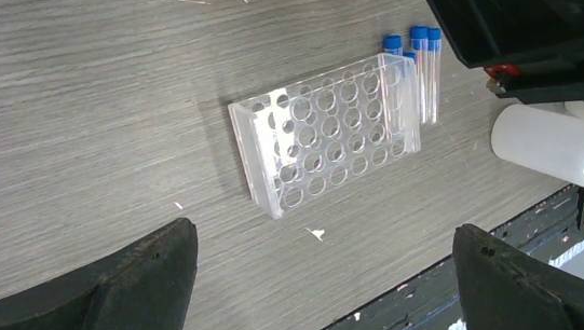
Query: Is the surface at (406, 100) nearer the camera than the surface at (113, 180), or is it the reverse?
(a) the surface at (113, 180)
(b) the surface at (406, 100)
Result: a
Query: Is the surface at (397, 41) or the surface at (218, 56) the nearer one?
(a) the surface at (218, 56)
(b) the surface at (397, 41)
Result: a
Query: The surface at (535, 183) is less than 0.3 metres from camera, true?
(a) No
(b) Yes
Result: a
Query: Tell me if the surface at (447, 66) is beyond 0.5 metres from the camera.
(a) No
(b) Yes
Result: a
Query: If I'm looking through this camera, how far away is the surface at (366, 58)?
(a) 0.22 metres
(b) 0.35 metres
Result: b
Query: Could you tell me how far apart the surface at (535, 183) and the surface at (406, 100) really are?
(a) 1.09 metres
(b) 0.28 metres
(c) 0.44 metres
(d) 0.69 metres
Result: b
